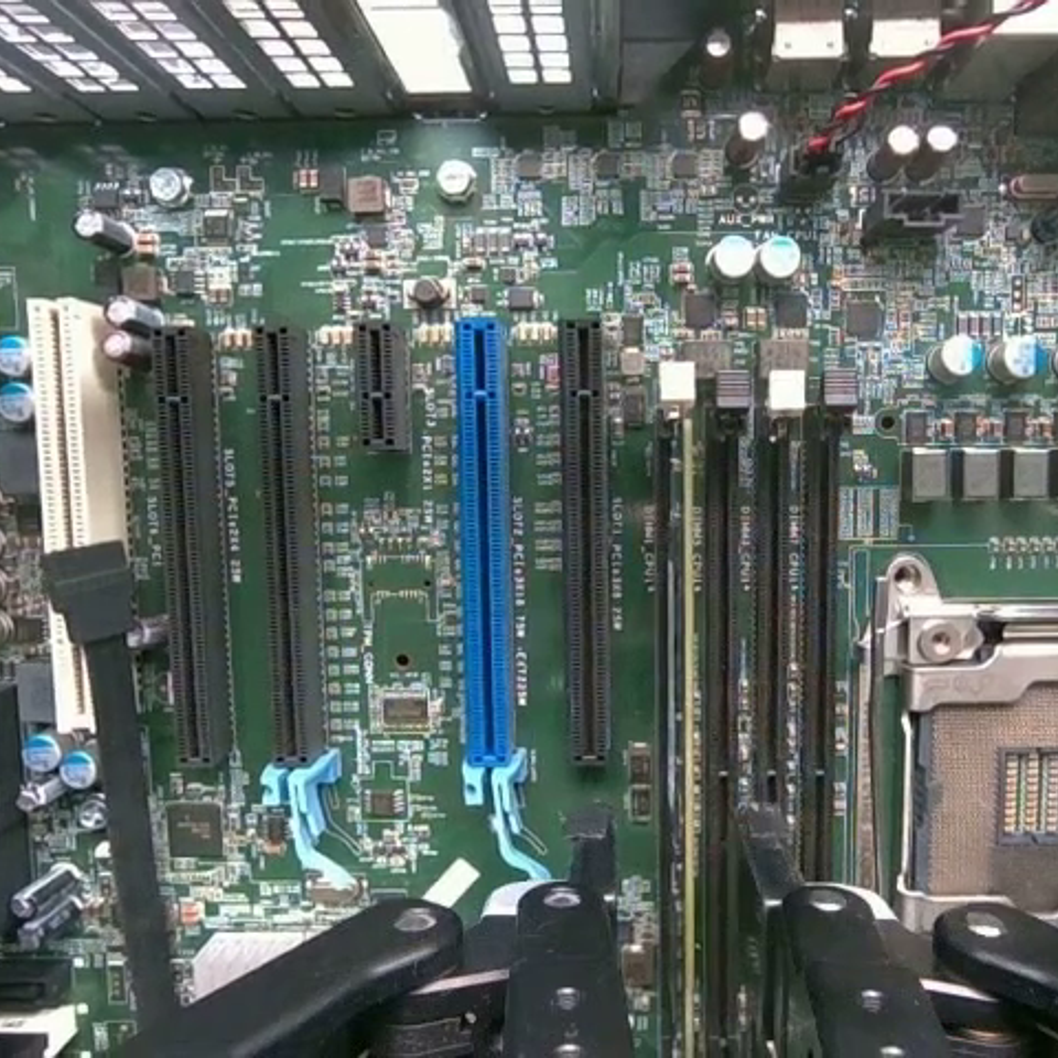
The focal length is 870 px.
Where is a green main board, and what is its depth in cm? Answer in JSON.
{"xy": [622, 232], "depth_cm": 17.8}
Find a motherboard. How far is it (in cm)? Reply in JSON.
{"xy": [618, 474], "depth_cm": 18.2}
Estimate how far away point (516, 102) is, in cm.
17.2
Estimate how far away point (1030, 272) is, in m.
0.178
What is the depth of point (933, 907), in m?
0.186
